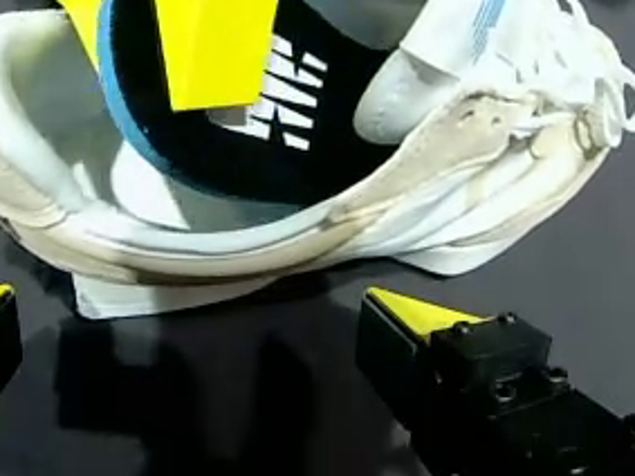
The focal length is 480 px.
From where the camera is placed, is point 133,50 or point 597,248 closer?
point 133,50

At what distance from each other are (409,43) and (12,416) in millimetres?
193

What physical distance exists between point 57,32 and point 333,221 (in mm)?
79

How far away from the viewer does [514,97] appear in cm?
10.6

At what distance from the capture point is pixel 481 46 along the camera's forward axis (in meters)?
0.089

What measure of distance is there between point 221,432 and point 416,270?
0.347ft

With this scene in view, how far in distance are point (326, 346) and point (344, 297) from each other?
0.072ft

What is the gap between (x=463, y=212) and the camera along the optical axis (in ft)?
0.501

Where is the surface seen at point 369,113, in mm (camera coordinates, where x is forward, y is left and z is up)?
(99, -11, 26)

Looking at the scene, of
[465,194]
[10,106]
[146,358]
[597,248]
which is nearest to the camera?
[10,106]

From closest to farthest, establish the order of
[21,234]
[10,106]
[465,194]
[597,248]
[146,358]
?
[10,106] < [21,234] < [465,194] < [146,358] < [597,248]

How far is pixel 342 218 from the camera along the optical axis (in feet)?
0.360

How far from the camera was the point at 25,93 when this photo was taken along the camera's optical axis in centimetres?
8.4

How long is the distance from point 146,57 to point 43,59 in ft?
0.102

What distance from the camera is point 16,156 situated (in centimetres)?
7.6

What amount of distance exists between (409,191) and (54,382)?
152 millimetres

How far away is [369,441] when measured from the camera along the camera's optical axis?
7.51 inches

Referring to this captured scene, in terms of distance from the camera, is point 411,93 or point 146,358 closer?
point 411,93

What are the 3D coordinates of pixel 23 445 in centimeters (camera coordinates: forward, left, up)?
(15.6, 11.1, -9.4)

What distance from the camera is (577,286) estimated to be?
22.9cm

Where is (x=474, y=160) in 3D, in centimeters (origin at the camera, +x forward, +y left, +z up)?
(11.7, -4.1, 1.8)

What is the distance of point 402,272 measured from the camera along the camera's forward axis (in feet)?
0.682
